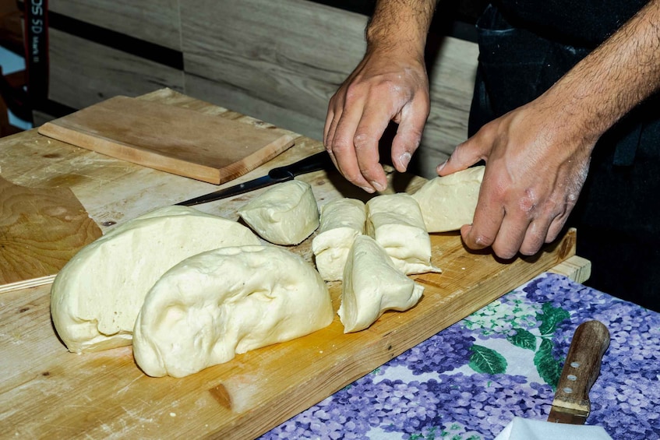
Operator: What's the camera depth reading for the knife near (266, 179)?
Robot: roughly 1.27 m
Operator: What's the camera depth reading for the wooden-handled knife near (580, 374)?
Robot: roughly 0.98 m
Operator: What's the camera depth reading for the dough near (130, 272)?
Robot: roughly 1.02 m
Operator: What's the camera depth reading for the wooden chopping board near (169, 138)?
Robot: roughly 1.35 m
